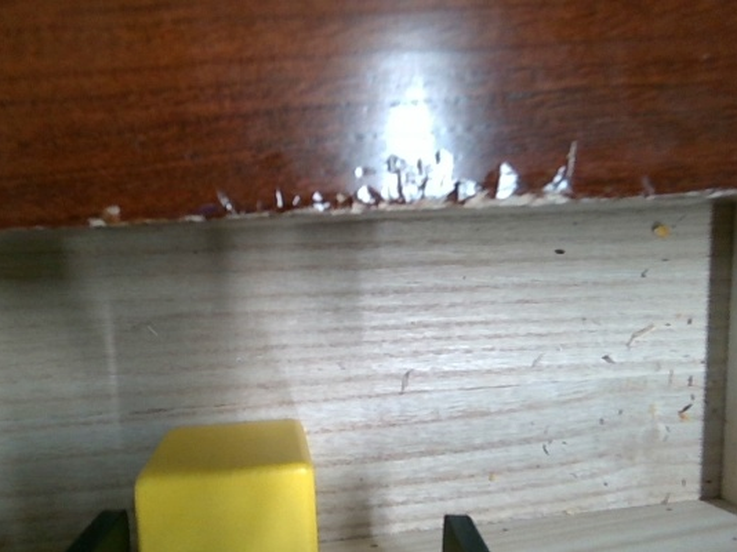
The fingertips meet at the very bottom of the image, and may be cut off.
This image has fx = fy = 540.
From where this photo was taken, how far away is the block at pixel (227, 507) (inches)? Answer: I'd estimate 5.8 inches.
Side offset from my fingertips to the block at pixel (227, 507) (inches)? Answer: Looks like 0.7 inches to the left.
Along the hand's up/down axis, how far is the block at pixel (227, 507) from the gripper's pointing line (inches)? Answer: A correction of 0.5 inches up.
